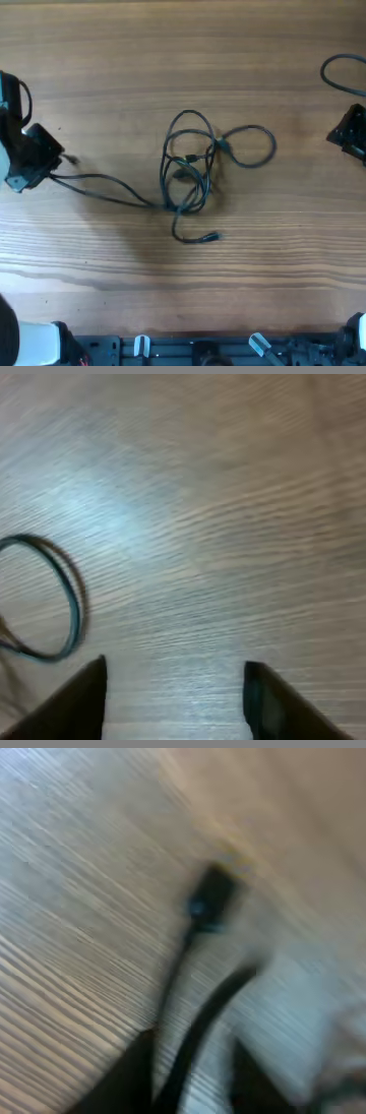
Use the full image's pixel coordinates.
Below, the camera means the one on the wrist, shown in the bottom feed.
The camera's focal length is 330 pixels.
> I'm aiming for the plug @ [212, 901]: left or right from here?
Right.
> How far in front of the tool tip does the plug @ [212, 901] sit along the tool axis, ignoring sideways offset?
11.8 cm.
